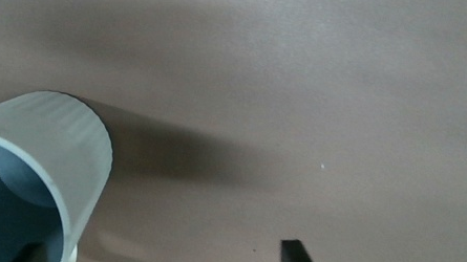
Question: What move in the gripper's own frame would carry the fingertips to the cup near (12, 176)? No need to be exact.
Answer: That's 0.10 m left, 0.00 m up and 0.09 m forward.

